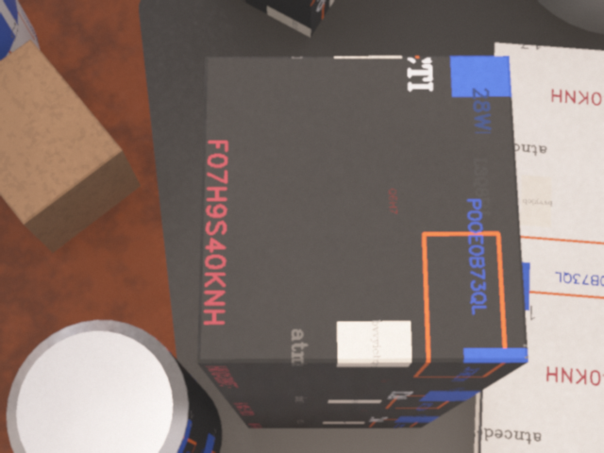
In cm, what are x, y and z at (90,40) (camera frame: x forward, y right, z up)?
(46.5, -9.9, 8.7)

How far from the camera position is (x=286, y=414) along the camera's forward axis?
1.141 ft

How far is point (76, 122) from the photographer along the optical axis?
0.402 meters

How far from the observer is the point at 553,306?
1.350ft

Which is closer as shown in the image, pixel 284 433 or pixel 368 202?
pixel 368 202

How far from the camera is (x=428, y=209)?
0.735 feet

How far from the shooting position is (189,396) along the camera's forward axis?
0.971ft

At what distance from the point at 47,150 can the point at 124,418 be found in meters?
0.151

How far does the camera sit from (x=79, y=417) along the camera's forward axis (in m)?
0.286

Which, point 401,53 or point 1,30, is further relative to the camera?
point 401,53

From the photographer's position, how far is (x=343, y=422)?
38.3 cm

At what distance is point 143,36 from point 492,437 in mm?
239

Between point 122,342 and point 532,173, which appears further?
point 532,173

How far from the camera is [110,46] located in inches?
18.26

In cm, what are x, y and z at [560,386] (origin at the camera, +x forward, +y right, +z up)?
(40.3, 10.5, -6.5)

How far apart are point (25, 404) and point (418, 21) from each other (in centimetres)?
26.8

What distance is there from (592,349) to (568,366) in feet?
0.040
